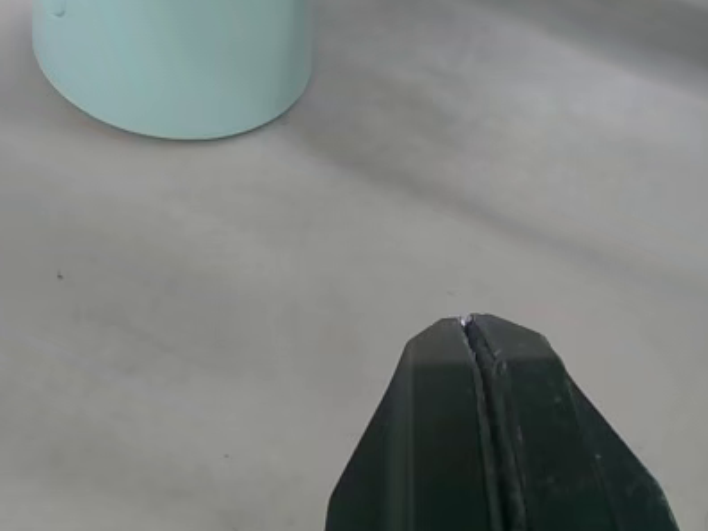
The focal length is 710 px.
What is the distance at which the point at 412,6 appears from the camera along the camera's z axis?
0.843ft

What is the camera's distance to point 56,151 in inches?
7.37

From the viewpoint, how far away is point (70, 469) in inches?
5.50

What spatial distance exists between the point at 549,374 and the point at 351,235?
0.389 ft

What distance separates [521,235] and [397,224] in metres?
0.037

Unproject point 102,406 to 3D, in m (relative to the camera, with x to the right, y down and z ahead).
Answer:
(-0.051, 0.029, 0.148)

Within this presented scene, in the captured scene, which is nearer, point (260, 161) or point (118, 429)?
point (118, 429)

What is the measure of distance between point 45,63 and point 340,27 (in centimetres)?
9.2

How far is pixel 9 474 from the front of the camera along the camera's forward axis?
13.7 cm

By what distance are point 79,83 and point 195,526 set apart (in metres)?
0.119

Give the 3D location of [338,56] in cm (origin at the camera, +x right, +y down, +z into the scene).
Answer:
(-0.5, -6.7, 23.2)

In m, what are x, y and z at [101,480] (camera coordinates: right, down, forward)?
(-0.049, 0.042, 0.139)

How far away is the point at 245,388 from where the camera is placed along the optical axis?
156 millimetres

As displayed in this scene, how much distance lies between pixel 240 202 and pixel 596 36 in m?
0.168

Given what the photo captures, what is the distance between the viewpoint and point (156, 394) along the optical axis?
0.152m

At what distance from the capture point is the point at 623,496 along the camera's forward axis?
61mm

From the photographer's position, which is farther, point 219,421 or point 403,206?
point 403,206

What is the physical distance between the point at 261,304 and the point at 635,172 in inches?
5.34

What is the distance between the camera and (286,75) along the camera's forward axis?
0.206 m

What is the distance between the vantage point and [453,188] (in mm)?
206

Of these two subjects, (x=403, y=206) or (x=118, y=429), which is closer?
(x=118, y=429)
